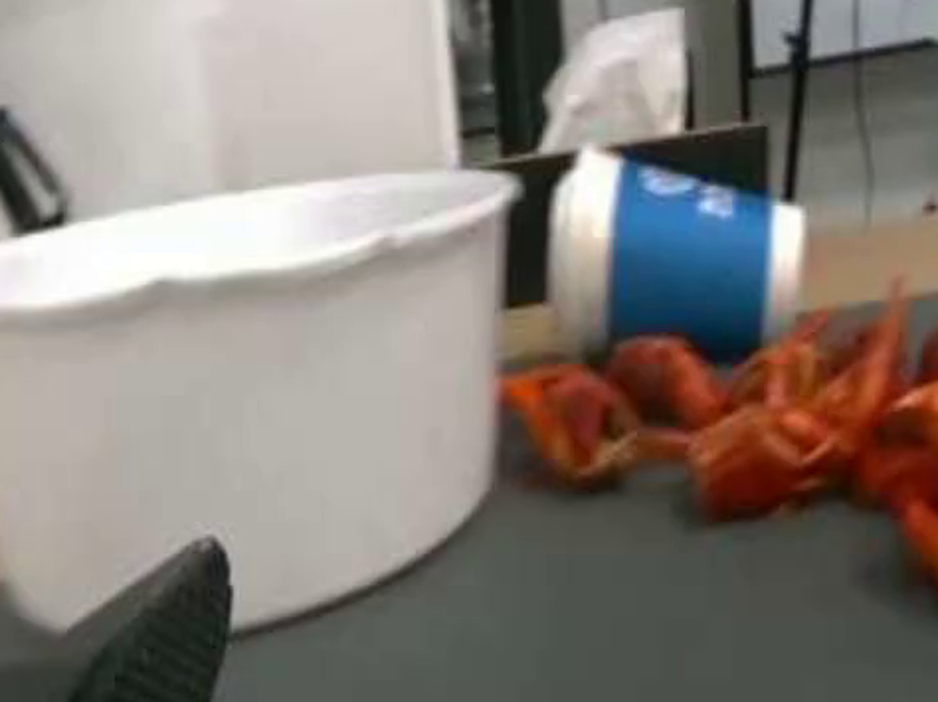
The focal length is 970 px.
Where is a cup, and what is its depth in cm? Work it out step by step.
Location: (657, 252)
Edges: (551, 249), (800, 262)
Size in pixels = √((800 − 551)² + (262 − 249)²) = 249 px
Physical size ≈ 12.7 cm
Distance from the camera = focal length × physical size ÷ size in pixels = 970 × 12.7 ÷ 249 = 49.5 cm
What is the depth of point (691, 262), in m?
0.487
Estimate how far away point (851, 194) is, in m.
2.770
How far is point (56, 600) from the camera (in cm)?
31.9
